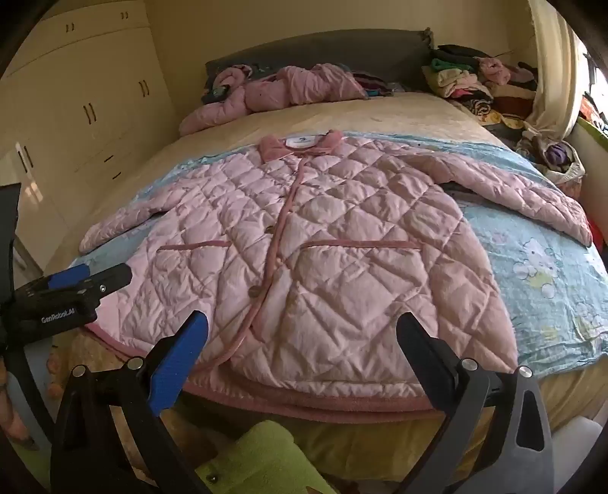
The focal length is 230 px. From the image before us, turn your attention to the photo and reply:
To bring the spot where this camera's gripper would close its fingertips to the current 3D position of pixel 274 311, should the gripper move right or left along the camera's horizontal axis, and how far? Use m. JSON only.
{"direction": "left", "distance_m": 0.029}

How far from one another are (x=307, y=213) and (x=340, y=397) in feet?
0.805

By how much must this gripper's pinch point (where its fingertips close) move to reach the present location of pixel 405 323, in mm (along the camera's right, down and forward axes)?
(47, -2, -31)

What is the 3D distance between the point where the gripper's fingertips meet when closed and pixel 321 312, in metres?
0.081

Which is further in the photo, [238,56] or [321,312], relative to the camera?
[238,56]

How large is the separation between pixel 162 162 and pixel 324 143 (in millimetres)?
948

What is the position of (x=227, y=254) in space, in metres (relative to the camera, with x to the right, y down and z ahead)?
(-0.100, 0.005, 0.301)

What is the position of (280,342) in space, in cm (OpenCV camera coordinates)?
(-1.9, 8.3, 19.6)

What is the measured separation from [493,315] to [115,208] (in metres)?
1.089

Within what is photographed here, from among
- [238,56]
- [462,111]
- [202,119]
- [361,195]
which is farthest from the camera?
[238,56]

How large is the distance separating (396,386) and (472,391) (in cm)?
12.7

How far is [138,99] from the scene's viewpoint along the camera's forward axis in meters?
1.691

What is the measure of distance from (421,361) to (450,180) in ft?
1.254

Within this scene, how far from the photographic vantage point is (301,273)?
252 millimetres

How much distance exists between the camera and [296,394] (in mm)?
169

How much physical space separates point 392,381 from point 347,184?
1.021 feet

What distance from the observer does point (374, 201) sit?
0.326m

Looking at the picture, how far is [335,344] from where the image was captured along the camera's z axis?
18.2cm

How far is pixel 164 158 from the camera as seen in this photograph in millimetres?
1059

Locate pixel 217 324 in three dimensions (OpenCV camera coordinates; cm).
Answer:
(-9.3, 8.1, 23.4)

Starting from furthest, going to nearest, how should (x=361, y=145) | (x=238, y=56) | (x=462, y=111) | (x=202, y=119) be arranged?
(x=238, y=56) → (x=202, y=119) → (x=462, y=111) → (x=361, y=145)

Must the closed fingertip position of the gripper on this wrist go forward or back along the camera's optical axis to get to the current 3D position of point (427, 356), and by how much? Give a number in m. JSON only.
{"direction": "back", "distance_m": 0.055}

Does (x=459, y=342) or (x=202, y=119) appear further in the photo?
(x=202, y=119)

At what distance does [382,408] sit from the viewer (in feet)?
0.489

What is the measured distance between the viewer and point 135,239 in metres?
0.449

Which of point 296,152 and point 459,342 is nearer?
point 459,342

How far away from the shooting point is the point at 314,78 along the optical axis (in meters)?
1.162
